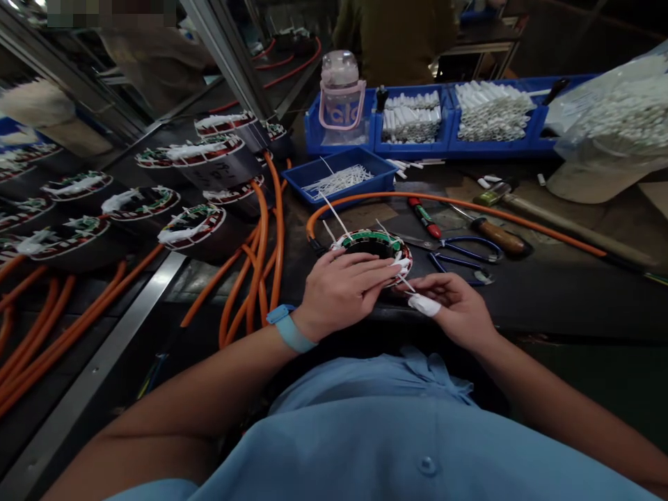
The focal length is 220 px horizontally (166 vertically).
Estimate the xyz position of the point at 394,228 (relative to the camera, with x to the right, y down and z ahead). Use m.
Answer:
(0.115, -0.055, 0.398)

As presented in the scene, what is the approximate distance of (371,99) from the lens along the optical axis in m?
0.468

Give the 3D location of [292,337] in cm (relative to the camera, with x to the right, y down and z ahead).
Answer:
(-4.2, 11.8, 23.1)

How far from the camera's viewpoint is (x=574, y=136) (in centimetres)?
31.3

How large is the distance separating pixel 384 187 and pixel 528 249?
0.284 metres

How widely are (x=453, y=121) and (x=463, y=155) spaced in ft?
0.295

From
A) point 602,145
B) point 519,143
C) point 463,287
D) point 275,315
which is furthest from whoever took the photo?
point 519,143

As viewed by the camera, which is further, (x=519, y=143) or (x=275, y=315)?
(x=519, y=143)

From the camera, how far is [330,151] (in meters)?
0.499

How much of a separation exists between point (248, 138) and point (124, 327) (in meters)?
0.476

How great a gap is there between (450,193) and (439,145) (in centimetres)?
14.9

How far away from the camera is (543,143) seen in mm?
395

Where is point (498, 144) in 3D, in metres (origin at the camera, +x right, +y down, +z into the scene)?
(0.340, -0.290, 0.415)

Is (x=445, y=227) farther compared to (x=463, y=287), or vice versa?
(x=445, y=227)

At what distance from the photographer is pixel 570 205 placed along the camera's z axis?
364mm

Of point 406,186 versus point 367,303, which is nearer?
point 367,303

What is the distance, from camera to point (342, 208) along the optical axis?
1.530 feet

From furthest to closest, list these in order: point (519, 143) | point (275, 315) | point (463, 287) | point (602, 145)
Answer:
point (519, 143) > point (602, 145) > point (275, 315) > point (463, 287)

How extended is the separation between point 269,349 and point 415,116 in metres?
0.626

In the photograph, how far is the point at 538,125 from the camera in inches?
15.03

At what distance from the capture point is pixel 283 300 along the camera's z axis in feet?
1.147

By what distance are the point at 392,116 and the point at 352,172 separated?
7.56 inches

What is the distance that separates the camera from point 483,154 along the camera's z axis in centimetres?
43.7
